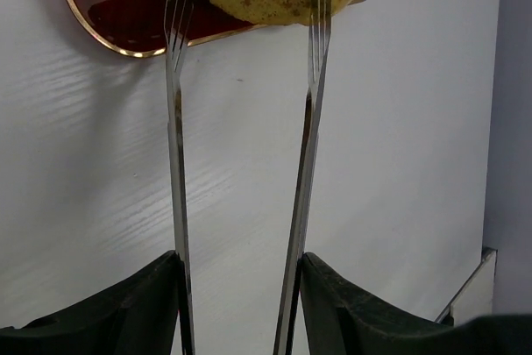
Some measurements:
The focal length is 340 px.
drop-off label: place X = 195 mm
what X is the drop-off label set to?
195 mm
Does the end effector need a leftward or rightward shift to align with the tray at <129, 31>?
Left.
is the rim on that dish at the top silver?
No, it's gold.
In the direction the gripper is pointing, how far off is the tray at <129, 31> (cm)? Round it.
Around 10 cm.
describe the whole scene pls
Two long forks held in black mounts extend from the bottom of the view over a whitish surface. At the top edge, partly cut off, are a glossy dark red dish with a gold rim and a yellow item with brown specks. The right side shows a plain grey area, with a pale object near the lower right corner.
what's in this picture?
Two metal forks on black mounts reach over a pale surface toward a dark red dish with a gold rim and a yellow, brown-speckled item.
